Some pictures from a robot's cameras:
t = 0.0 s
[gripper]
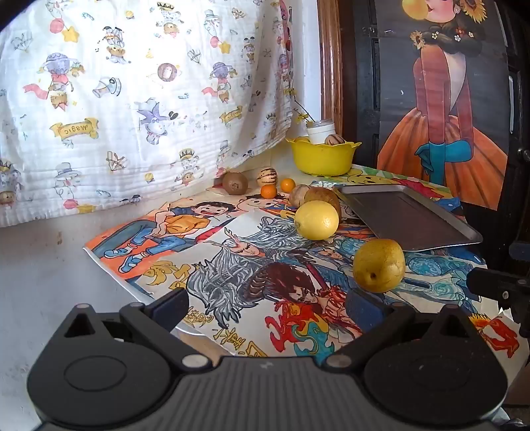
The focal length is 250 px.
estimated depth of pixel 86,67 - 20.8 centimetres
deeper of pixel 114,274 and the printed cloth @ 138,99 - The printed cloth @ 138,99
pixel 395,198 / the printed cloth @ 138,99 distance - 52.6 centimetres
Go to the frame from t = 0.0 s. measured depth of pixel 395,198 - 48.7 centimetres
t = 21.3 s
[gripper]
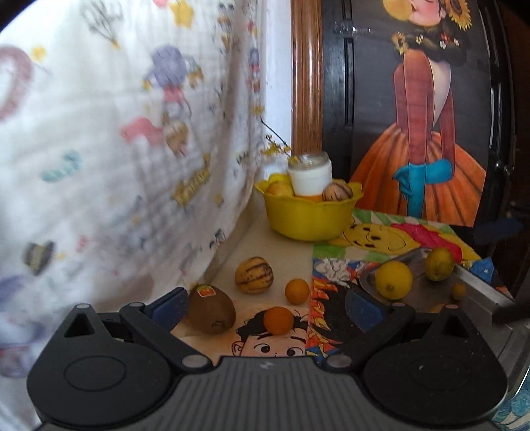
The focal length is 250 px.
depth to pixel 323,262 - 40.2 centimetres
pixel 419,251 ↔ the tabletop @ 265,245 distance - 29.4 centimetres
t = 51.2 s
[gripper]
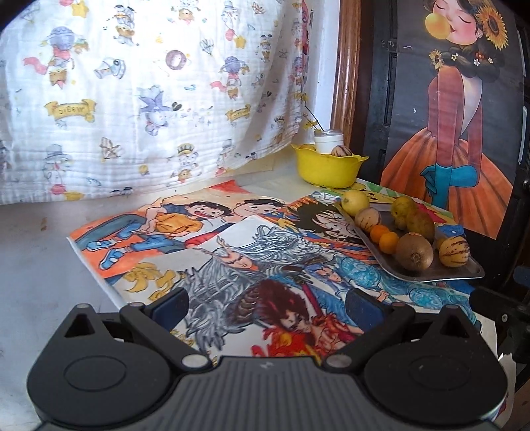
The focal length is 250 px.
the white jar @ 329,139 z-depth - 59.1 centimetres
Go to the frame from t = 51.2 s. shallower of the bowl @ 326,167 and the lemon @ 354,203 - The lemon
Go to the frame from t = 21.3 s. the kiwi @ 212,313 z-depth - 24.2 centimetres
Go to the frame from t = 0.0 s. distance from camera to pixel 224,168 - 50.8 centimetres
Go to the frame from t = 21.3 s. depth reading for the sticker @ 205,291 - 25.7 centimetres
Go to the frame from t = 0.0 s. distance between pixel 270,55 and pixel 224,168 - 34.9 centimetres
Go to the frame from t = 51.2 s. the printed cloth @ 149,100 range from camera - 28.1 centimetres
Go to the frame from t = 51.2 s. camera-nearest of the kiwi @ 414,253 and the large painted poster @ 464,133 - The kiwi
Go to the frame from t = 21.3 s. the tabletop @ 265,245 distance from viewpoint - 45.2 centimetres
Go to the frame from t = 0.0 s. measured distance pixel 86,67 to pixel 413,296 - 49.1 centimetres
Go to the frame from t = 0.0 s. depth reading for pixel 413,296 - 21.8 centimetres
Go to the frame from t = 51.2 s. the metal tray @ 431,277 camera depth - 26.3 centimetres
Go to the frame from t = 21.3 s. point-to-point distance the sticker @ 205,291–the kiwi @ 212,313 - 2.7 centimetres
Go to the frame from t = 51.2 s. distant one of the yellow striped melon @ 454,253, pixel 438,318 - The yellow striped melon @ 454,253
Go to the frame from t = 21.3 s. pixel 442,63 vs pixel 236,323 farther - Pixel 442,63
